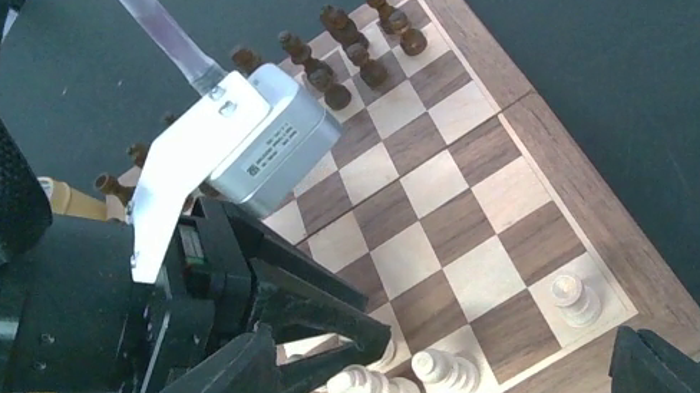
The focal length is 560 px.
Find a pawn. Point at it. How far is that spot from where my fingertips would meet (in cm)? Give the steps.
Where the fingertips would meet: pixel (445, 362), depth ~ 9.6 cm
Pawn: pixel (413, 42), depth ~ 33.3 cm
Ahead = object depth - fingertip depth = 33.3 - 9.6 = 23.7 cm
Right of the fingertips ~ -1.2 cm
Down from the fingertips ~ -10.7 cm
Total distance = sqrt(ahead**2 + right**2 + down**2) = sqrt(23.7**2 + (-1.2)**2 + (-10.7)**2) = 26.0 cm
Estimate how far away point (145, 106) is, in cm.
48.2
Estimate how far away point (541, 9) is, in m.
0.347
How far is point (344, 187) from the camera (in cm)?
31.4
